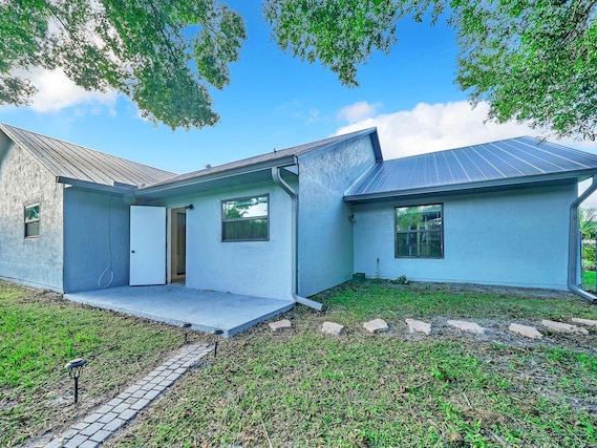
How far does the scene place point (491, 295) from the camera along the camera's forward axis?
19.3 feet

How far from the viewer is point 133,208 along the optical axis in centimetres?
704

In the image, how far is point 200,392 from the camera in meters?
2.32

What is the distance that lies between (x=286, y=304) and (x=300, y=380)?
2.51m

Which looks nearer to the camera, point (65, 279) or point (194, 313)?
point (194, 313)

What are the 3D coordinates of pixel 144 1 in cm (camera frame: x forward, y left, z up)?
(547, 316, 456)

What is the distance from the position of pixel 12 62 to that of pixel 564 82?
12060 millimetres

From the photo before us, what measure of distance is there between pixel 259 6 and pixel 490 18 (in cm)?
425

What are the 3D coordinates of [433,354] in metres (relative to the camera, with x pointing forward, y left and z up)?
(2.99, -1.51, -1.46)

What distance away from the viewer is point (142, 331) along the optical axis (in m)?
3.91

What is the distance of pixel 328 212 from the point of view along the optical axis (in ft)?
22.3

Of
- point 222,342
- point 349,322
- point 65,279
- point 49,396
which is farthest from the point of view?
point 65,279

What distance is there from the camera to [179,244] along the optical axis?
9.51 meters

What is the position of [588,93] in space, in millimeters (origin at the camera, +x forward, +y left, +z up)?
(4111, -4449, 1999)

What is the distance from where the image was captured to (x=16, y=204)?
7.99 m

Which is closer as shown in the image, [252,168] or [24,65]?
[252,168]

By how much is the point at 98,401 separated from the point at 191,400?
2.57ft

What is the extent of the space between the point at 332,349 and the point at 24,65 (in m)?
10.1

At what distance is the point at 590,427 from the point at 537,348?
152 centimetres

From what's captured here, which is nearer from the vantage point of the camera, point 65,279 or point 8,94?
point 65,279

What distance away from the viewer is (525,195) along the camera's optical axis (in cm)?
652

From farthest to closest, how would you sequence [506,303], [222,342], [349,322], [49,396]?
[506,303]
[349,322]
[222,342]
[49,396]

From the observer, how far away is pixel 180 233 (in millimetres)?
9523
